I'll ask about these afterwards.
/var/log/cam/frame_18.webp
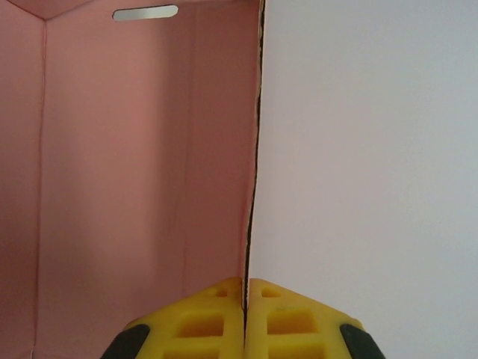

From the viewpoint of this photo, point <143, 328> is 0.063 m away.
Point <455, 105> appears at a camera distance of 0.432 m.
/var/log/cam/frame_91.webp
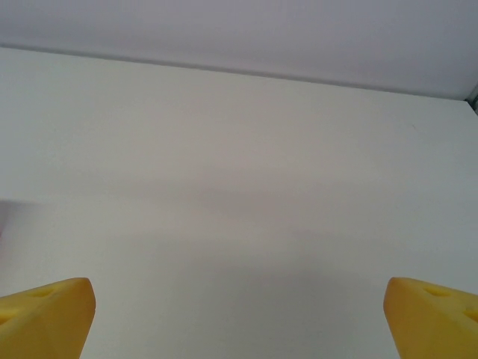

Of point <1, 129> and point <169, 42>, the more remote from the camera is point <169, 42>.
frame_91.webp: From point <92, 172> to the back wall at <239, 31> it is 0.312 m.
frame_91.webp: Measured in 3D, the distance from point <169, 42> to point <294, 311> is 0.446 m.
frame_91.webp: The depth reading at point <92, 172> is 0.278 m.
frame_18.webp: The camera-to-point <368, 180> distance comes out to 0.492 m.
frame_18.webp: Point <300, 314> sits 0.071 m from the camera.
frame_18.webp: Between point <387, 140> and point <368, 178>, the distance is 0.068 m.
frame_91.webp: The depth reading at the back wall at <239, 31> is 0.448 m.
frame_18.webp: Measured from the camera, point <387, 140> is 0.471 m away.
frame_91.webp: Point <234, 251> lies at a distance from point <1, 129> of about 0.290 m.
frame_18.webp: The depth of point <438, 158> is 0.452 m.
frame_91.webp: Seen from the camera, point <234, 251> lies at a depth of 0.231 m.
